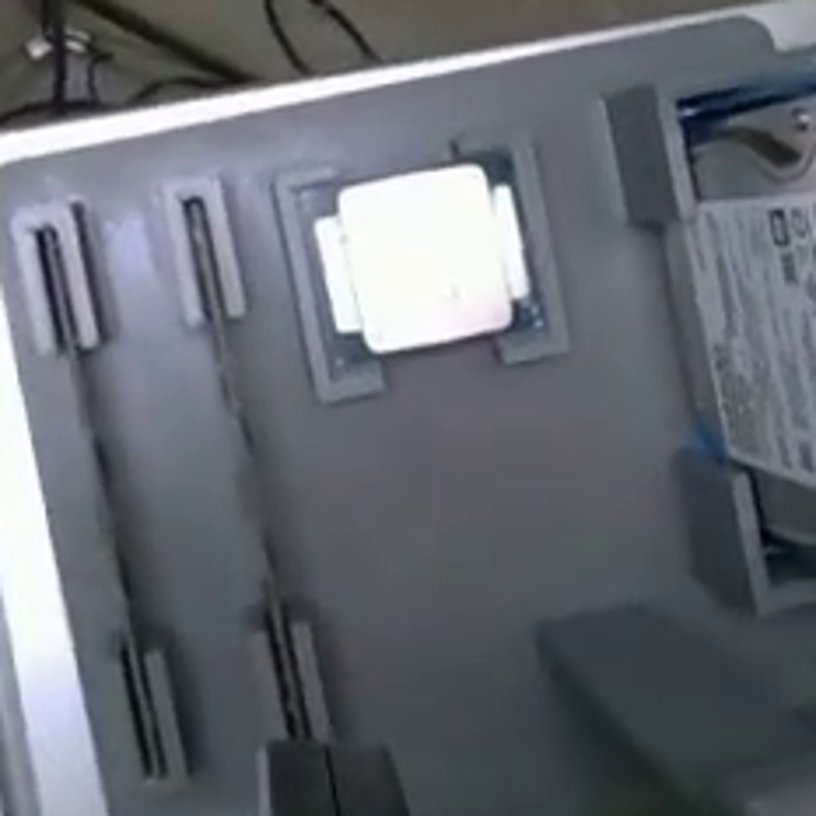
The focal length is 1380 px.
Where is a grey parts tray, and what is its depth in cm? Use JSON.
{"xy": [443, 502], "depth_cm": 35.4}
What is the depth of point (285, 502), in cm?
35.3
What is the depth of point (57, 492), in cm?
35.5
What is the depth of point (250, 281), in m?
0.35
